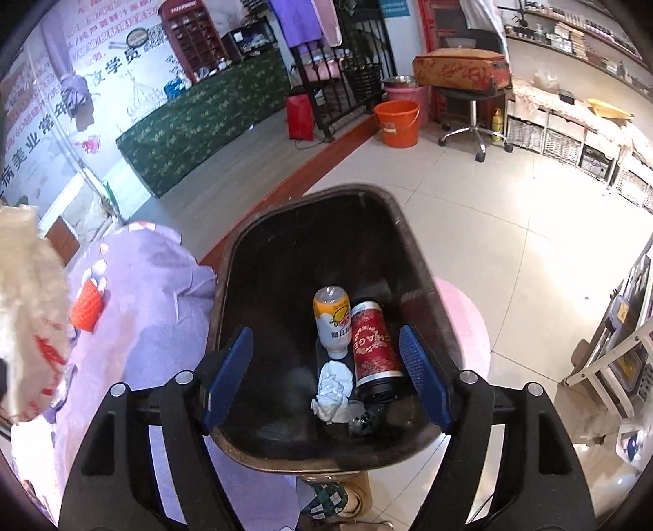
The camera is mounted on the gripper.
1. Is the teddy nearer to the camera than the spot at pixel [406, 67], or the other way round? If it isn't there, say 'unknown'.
unknown
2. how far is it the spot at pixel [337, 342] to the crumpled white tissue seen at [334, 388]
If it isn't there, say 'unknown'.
approximately 8.3 centimeters
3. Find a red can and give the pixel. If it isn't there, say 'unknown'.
[374, 346]
